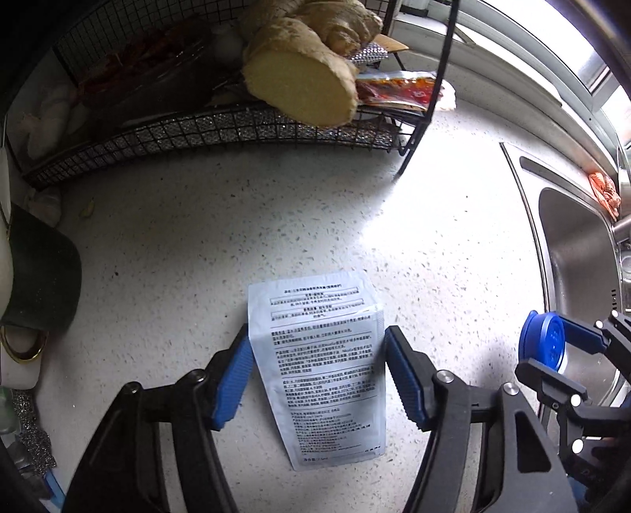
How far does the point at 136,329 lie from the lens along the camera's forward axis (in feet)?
0.395

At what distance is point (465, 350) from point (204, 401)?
155mm

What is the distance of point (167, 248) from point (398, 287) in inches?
5.95

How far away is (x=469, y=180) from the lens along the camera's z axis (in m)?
0.173

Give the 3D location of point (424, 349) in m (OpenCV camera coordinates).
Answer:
(0.066, 0.053, 0.132)

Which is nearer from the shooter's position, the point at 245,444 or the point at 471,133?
the point at 245,444

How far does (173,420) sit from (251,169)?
15.4 cm

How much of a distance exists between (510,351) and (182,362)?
0.233 m

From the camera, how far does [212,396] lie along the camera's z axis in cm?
6.2

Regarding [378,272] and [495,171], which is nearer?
[378,272]

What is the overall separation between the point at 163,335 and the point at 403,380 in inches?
5.30

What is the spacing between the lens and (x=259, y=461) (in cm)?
10.5

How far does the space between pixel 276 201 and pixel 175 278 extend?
0.082 meters

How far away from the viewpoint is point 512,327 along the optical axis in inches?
5.51

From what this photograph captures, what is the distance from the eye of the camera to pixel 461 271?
148 mm

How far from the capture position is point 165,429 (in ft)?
0.331

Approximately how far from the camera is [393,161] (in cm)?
16.8

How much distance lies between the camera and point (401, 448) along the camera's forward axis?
11.3cm

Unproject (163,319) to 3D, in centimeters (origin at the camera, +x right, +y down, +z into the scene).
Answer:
(-9.6, 3.5, 12.4)

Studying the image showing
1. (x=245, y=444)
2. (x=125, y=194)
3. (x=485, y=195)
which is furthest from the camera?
(x=485, y=195)

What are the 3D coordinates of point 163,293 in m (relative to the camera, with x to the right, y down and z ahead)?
(-0.098, 0.019, 0.129)

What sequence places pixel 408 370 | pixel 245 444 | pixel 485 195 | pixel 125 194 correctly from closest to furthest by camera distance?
pixel 408 370 → pixel 245 444 → pixel 125 194 → pixel 485 195

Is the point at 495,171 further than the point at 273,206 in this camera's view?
Yes
